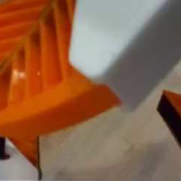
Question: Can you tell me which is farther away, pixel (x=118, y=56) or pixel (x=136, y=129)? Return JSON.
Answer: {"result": "pixel (x=136, y=129)"}

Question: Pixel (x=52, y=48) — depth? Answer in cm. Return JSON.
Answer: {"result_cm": 11.5}

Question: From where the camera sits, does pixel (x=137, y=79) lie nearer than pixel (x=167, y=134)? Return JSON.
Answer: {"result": true}

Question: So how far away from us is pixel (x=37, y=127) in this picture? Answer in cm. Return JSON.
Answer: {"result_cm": 11.0}

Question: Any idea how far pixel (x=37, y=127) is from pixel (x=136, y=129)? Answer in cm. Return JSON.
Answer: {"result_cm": 32.9}

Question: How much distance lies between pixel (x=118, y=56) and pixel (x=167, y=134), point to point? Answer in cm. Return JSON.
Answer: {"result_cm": 36.4}

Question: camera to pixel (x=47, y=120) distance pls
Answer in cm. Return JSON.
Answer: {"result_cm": 10.7}

